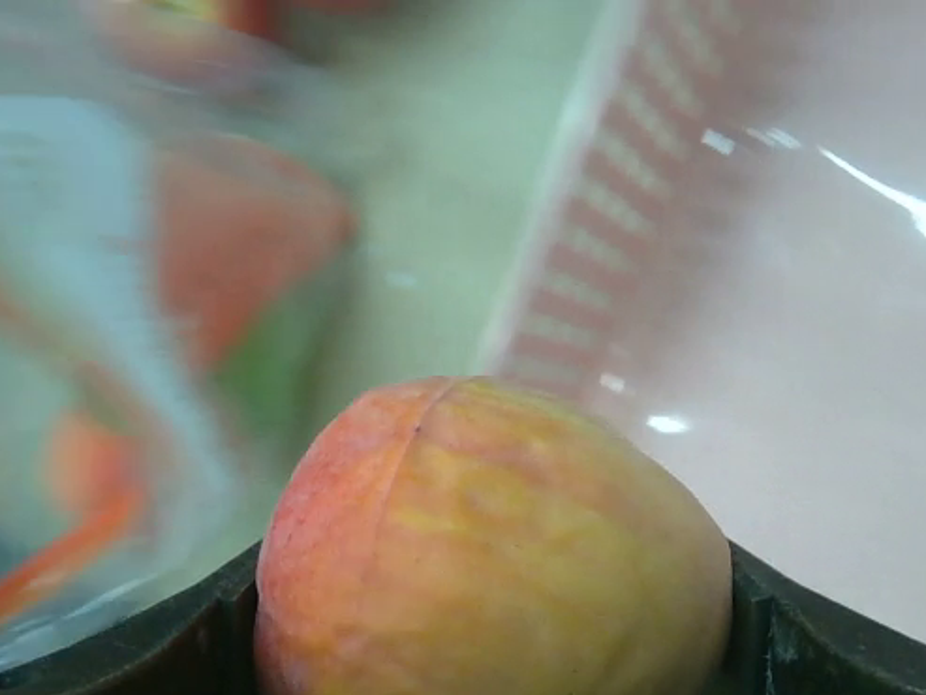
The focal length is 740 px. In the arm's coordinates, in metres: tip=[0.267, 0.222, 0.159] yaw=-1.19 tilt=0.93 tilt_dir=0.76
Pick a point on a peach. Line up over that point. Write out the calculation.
Peach: at (489, 602)
Going straight down, the gripper lands at: (672, 483)
Gap right in the picture ≈ 0.025 m (as if seen from straight overhead; perspective puts the point's pixel left of the landing spot)
Gap up in the picture ≈ 0.001 m
Picture right, in the arm's axes = (cos(yaw), sin(yaw)) = (cos(-1.19), sin(-1.19)) = (0.372, -0.928)
Picture up, in the arm's axes = (-sin(yaw), cos(yaw)) = (0.928, 0.372)
Move = gap right × picture right + gap up × picture up = 0.025 × (0.372, -0.928) + 0.001 × (0.928, 0.372) = (0.010, -0.023) m
New position = tip + move = (0.267, 0.222) + (0.010, -0.023) = (0.277, 0.199) m
Distance to move = √(0.010² + (-0.023)²) = 0.025 m
Lined up before the move (within 0.02 m)? 0.025 ≥ 0.02, so no
